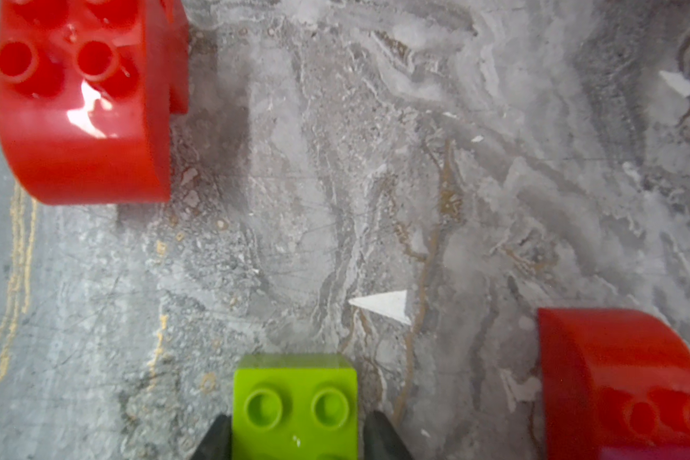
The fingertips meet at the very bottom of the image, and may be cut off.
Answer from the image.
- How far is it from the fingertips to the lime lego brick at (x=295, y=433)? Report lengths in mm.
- 8 mm.
